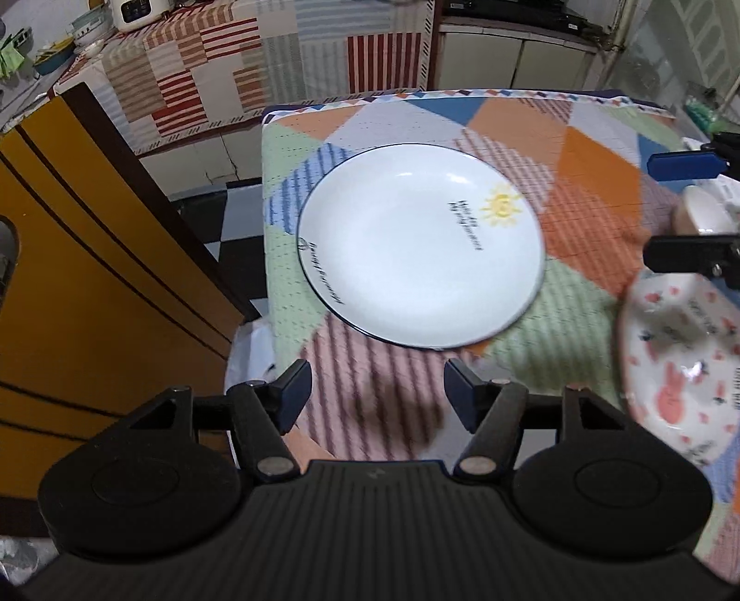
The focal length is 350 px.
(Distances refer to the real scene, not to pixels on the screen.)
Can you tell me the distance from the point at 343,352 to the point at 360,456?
0.264 feet

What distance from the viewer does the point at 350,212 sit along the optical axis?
0.304 metres

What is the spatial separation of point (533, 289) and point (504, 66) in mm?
1236

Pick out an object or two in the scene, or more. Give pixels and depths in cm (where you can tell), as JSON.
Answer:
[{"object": "patchwork tablecloth", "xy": [587, 157], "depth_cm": 37.0}, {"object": "striped patchwork cloth", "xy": [208, 69], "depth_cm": 85.7}, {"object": "white plate", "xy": [418, 245], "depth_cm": 30.0}, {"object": "cream bowl", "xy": [703, 210]}, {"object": "small bowl", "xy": [680, 365]}, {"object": "yellow folding table", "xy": [92, 277], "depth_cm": 26.0}]

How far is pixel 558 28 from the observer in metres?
0.937

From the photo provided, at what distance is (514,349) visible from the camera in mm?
259

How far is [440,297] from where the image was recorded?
276 mm

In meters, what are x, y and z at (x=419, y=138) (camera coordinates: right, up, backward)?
(0.053, 0.172, -0.374)

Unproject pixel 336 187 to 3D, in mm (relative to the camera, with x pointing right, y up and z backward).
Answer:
(-34, 89, -301)

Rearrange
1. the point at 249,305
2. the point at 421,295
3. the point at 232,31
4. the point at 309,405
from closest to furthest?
the point at 309,405
the point at 421,295
the point at 249,305
the point at 232,31

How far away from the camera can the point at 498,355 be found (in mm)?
257

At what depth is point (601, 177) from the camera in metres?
0.354

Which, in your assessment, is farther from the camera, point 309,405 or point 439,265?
point 439,265

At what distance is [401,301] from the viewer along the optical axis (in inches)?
10.80

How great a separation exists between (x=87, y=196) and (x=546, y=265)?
1.496 feet

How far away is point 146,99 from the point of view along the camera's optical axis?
0.856 metres

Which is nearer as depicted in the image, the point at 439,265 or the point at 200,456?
the point at 200,456

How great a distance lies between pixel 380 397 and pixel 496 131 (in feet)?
1.132
